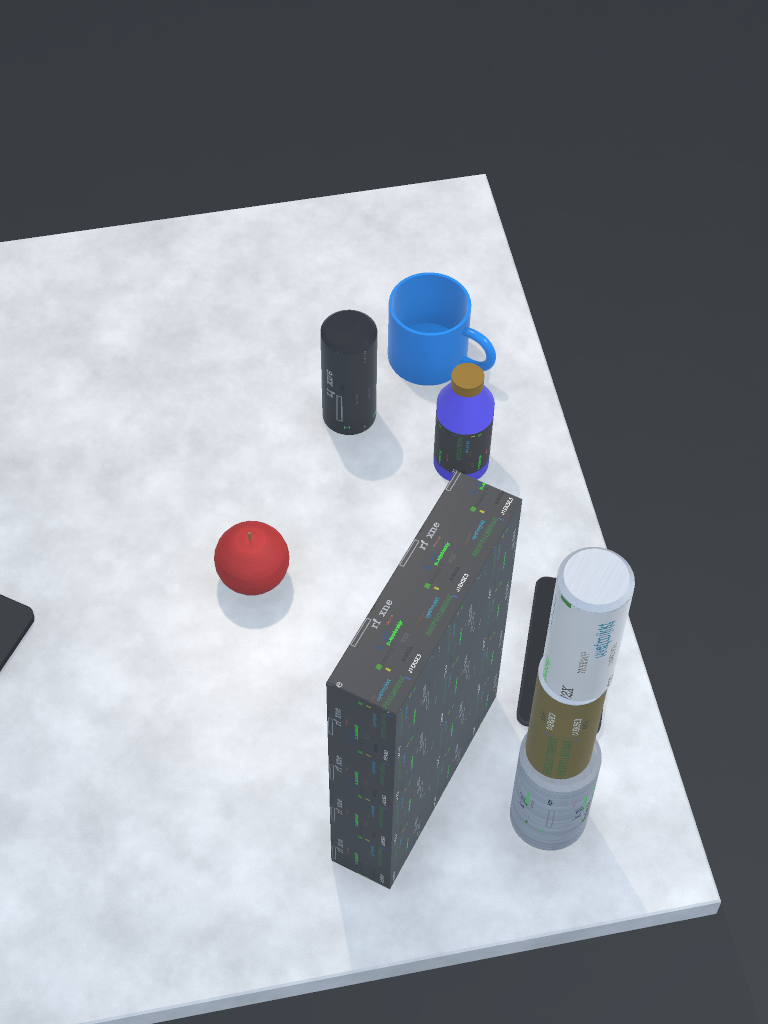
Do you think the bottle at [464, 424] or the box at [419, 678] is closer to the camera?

The box.

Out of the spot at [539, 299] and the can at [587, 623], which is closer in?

The can at [587, 623] is closest.

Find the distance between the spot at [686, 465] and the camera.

8.5 feet or so.

